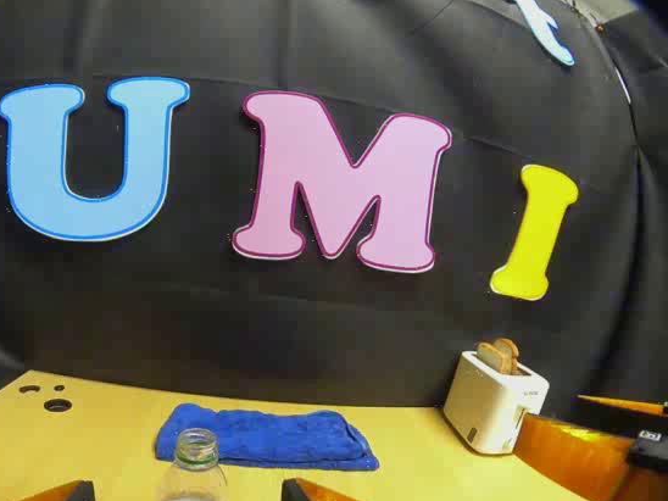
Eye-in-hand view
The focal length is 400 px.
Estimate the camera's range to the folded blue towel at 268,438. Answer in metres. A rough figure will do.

Estimated at 0.54 m.

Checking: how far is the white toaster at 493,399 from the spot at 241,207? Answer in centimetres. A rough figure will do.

Straight line: 61 cm.

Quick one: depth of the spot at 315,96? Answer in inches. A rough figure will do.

Roughly 24 in.

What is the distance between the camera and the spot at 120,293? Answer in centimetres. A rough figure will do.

The camera is 57 cm from the spot at 120,293.

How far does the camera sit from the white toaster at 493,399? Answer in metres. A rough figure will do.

It's roughly 0.67 m from the lens.

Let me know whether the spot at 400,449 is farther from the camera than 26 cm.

Yes

